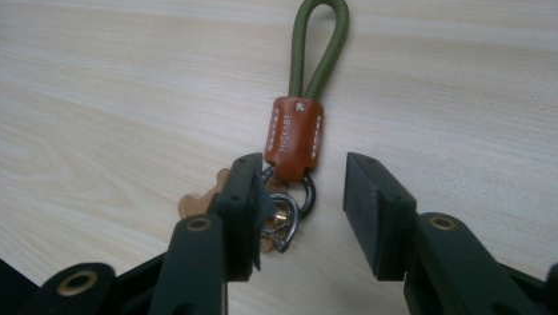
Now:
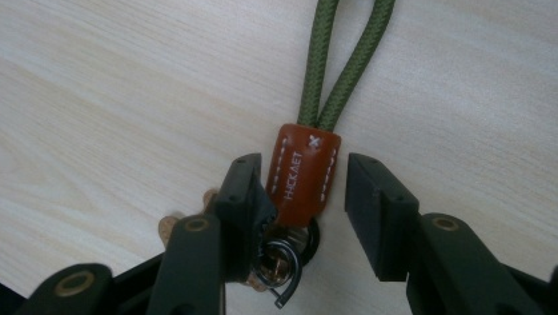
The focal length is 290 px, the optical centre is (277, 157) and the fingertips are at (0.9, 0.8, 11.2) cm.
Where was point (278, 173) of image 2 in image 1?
[274, 135]
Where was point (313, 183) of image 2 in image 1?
[304, 141]
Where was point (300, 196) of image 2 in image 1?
[292, 150]
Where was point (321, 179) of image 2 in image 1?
[310, 138]
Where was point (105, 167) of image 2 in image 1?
[142, 167]
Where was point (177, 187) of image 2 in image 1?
[196, 173]
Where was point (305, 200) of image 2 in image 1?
[297, 153]
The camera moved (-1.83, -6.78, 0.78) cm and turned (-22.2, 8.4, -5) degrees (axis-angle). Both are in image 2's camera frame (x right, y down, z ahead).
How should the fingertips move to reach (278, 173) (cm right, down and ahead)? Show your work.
In image 1: (274, 135)
Lens distortion: small
Corrected for the turn = (274, 135) rotated by (22.2, -8.4, 5) degrees = (235, 9)
Disparity in y = 9 - 173 = -164 px
Pixels from centre = 9 - 157 = -148 px
Depth = (focal length × move down - pixels from centre × move ahead) / disparity = (290 × (-6.78) - (-148) × 0.78) / (-164) = (-1966.2 - (-115.44)) / (-164) = -1850.76 / (-164) = 11.3 cm
Right of the camera = (x - centre x) × depth / focal length = (278 - 277) × 11.3 / 290 = 0.0 cm
Down from the camera = (y - centre y) × depth / focal length = (173 - 157) × 11.3 / 290 = 0.6 cm
Offset = (right, down, depth) - fingertips = (0.0, 0.6, 11.3) - (0.9, 0.8, 11.2) = (-0.9, -0.2, 0.1) cm
Is that point where the fingertips would close? yes
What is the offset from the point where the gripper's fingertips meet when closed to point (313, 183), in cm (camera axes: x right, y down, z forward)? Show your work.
In image 1: (304, 141)
Lens distortion: small
Corrected for the turn = (304, 141) rotated by (22.2, -8.4, 5) degrees = (268, 21)
Disparity in y = 21 - 183 = -162 px
Pixels from centre = 21 - 157 = -136 px
Depth = (focal length × move down - pixels from centre × move ahead) / disparity = (290 × (-6.78) - (-136) × 0.78) / (-162) = (-1966.2 - (-106.08)) / (-162) = -1860.12 / (-162) = 11.5 cm
Right of the camera = (x - centre x) × depth / focal length = (313 - 277) × 11.5 / 290 = 1.4 cm
Down from the camera = (y - centre y) × depth / focal length = (183 - 157) × 11.5 / 290 = 1.0 cm
Offset = (right, down, depth) - fingertips = (1.4, 1.0, 11.5) - (0.9, 0.8, 11.2) = (0.5, 0.2, 0.3) cm
Is that point where the fingertips would close? yes
